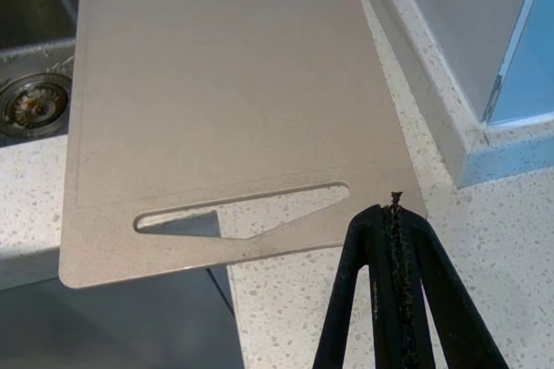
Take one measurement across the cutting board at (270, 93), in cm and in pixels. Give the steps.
True size: about 24.9 cm
Opposite edges: (70, 126), (383, 75)
Size in the image = sqrt((383 - 70)^2 + (126 - 75)^2) = 317 px
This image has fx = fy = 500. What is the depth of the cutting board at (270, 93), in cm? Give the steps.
Depth = focal length * true size / size in the image = 500 * 24.9 / 317 = 39.3 cm
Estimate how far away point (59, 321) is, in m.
0.436
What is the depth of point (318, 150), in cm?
37.4
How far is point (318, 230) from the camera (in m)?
0.344
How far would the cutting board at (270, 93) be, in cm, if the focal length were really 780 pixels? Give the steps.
Depth = focal length * true size / size in the image = 780 * 24.9 / 317 = 61.3 cm
